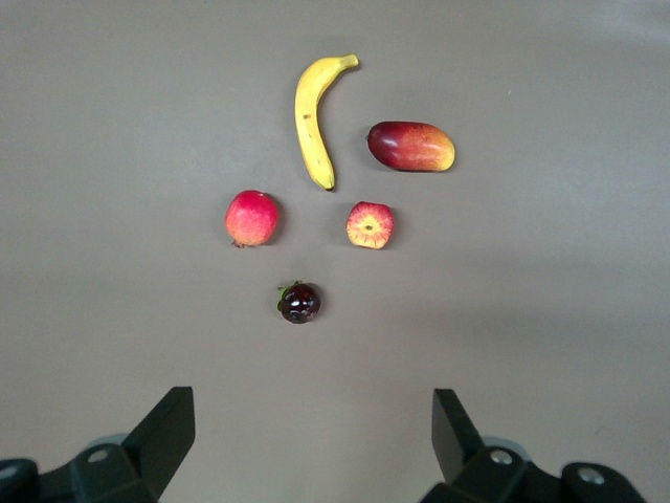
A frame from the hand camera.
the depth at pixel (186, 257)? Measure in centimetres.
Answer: 65.3
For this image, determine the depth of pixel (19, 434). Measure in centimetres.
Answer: 72.7
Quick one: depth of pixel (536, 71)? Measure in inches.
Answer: 22.4
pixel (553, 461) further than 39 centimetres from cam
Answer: yes
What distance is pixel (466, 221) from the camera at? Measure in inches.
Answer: 23.8
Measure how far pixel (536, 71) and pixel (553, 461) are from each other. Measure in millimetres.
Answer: 594
